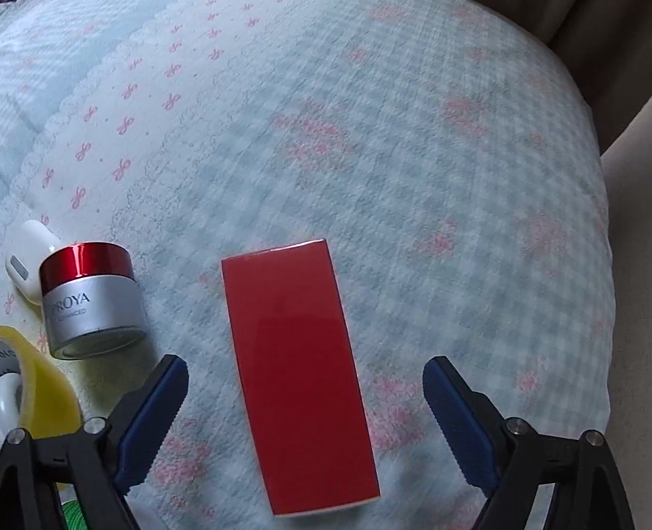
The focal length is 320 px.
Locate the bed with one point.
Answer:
(405,130)

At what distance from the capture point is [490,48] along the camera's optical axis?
24.6 cm

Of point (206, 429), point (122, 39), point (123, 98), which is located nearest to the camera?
point (206, 429)

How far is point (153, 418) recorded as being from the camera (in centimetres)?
7.1

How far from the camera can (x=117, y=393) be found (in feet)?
0.416

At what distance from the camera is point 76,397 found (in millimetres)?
121

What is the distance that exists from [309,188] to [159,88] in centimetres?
14.9

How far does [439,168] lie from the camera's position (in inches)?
7.19

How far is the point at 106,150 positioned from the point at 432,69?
26.1cm

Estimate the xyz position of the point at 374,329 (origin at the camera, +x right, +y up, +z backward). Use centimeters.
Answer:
(2.4, -3.1, -14.9)

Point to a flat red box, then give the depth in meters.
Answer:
(298, 375), 0.104 meters

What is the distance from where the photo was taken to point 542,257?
17.5 cm

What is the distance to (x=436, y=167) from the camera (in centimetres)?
18.3

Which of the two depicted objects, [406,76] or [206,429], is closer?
[206,429]

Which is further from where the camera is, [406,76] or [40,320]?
[406,76]

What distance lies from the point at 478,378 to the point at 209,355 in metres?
0.138

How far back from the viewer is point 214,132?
0.177 m

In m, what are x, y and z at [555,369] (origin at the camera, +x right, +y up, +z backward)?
(0.148, -0.064, -0.152)

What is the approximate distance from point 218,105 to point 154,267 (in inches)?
4.60
